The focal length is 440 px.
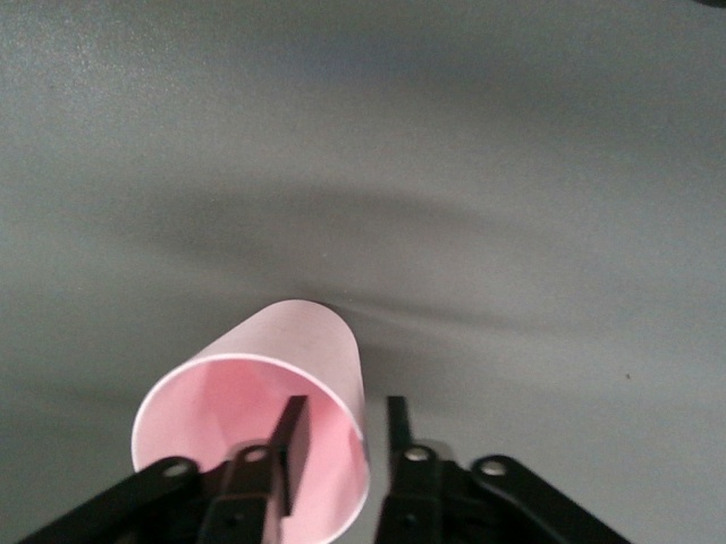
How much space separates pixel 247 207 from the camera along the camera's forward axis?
0.657 feet

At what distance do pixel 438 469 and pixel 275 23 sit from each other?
179 mm

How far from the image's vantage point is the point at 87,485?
0.789 feet

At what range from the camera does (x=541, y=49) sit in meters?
0.180

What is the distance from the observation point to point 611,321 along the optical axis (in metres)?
0.206

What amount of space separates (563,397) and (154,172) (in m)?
0.222

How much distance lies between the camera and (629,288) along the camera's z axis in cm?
20.2

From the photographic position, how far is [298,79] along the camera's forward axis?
18.7 centimetres

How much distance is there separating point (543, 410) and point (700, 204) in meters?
0.118

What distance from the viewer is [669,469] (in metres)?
0.224

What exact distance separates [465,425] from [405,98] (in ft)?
0.524

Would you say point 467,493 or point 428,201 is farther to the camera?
point 428,201

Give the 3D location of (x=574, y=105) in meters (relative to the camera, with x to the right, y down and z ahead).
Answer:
(0.088, -0.071, 0.184)

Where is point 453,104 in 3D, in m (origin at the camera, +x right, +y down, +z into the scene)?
(0.037, -0.072, 0.186)

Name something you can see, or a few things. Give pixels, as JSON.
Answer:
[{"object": "cup", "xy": [266, 426]}]

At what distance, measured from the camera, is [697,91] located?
0.595ft

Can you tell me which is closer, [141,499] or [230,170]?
[141,499]

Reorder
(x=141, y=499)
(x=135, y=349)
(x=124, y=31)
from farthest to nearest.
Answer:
1. (x=135, y=349)
2. (x=124, y=31)
3. (x=141, y=499)
